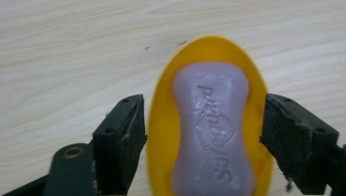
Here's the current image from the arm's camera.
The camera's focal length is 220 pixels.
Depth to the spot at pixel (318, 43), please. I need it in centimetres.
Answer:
18.5 cm
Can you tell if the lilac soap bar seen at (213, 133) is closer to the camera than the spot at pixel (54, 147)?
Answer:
yes
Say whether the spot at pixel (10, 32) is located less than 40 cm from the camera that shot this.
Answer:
yes
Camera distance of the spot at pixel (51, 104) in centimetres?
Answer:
20.0 cm
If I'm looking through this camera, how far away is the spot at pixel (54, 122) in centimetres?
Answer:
19.7 cm
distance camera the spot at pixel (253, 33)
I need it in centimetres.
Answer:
19.3 cm
